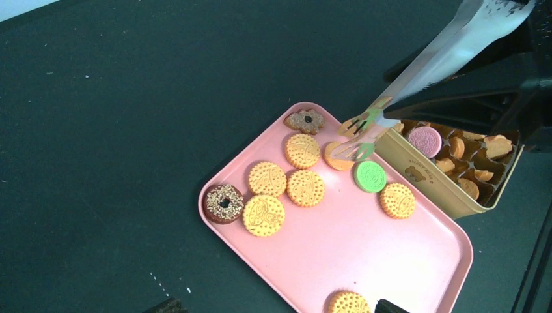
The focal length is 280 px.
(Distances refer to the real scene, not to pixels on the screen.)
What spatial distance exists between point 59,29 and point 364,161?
17.41 inches

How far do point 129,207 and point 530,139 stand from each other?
347mm

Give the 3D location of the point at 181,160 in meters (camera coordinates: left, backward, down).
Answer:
(0.115, -0.337, 0.002)

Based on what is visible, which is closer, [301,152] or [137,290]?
[137,290]

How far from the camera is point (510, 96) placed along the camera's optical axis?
0.157 metres

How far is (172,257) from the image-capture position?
295 millimetres

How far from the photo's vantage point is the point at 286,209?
33.8 centimetres

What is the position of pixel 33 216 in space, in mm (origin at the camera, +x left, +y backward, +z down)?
(247, -283, 58)

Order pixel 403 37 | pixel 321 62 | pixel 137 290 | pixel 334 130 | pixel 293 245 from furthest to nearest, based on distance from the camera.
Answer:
pixel 403 37 > pixel 321 62 > pixel 334 130 > pixel 293 245 > pixel 137 290

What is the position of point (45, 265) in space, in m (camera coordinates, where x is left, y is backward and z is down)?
(0.224, -0.269, 0.103)

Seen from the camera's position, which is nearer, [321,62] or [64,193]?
[64,193]

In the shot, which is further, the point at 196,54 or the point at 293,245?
the point at 196,54

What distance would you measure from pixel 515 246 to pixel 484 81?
35.9cm

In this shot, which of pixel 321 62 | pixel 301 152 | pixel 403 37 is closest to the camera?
pixel 301 152

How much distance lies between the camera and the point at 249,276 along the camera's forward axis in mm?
304

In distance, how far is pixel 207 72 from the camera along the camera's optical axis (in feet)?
1.293

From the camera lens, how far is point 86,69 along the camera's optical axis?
1.171 feet

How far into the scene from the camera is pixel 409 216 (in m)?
0.370

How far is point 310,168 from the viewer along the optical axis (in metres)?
0.367

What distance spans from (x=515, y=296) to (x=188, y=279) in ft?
1.341

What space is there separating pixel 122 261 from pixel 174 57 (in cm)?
26.7

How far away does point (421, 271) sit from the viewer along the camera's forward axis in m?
0.345

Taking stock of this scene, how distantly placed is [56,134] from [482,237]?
555 millimetres
